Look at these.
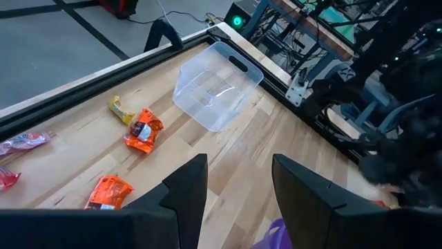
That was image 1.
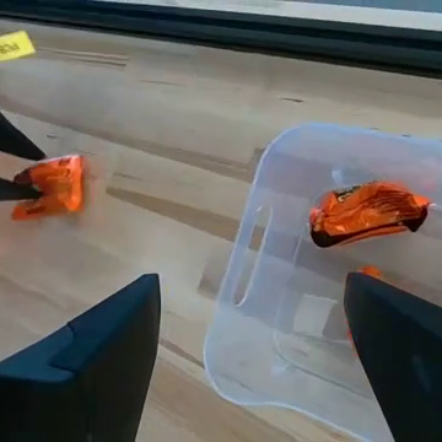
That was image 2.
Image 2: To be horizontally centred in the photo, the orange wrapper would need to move left.
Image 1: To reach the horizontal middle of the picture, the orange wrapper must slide right.
